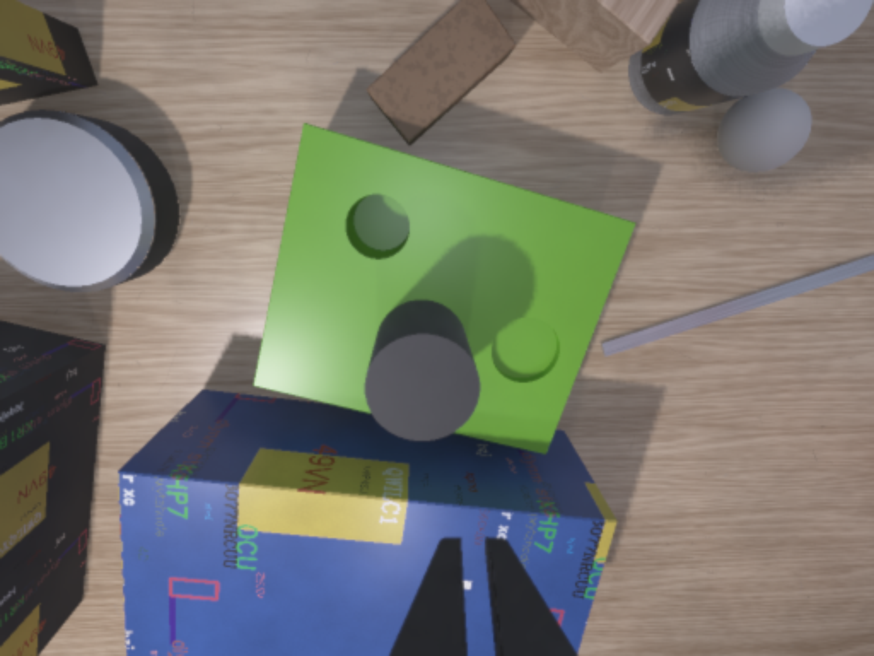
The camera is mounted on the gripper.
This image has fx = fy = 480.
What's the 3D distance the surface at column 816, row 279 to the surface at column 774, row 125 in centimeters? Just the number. 11.1
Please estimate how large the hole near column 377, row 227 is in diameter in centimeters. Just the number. 3.0
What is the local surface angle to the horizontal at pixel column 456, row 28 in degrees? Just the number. 0
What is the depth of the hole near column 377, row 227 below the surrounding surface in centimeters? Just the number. 3.3
